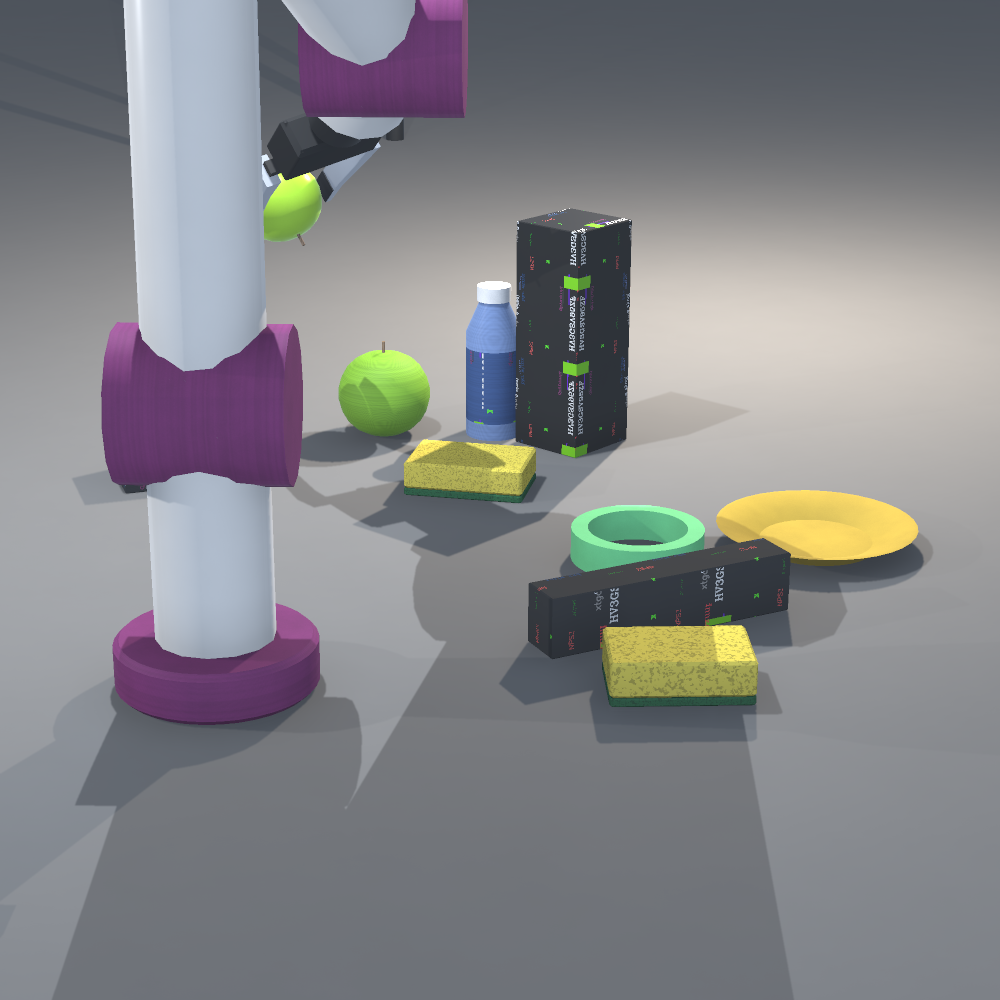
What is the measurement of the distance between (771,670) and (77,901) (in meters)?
0.51

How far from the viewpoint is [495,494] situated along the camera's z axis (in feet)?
5.71

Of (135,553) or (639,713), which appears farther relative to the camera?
(135,553)

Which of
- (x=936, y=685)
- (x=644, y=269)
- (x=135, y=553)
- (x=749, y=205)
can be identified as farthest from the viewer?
(x=749, y=205)

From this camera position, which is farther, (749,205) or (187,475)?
(749,205)

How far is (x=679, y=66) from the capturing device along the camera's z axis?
4.01 meters

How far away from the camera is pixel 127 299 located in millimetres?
2354

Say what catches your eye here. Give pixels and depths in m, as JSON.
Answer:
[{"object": "sponge", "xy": [470, 471], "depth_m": 1.735}, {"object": "box", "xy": [572, 331], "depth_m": 1.809}]

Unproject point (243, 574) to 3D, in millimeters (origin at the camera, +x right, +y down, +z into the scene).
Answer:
(-162, 47, 1348)

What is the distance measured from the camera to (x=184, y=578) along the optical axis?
1343mm

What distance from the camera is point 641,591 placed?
146.1 cm

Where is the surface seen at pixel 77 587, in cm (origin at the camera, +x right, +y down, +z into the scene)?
(-30.9, 6.4, 156.3)

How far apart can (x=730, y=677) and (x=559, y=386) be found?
521mm

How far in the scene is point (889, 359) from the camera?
213.9cm

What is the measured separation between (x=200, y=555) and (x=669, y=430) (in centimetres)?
68.3

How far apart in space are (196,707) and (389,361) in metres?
0.59

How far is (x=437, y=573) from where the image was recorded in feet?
5.22

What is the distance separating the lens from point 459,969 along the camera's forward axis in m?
1.08
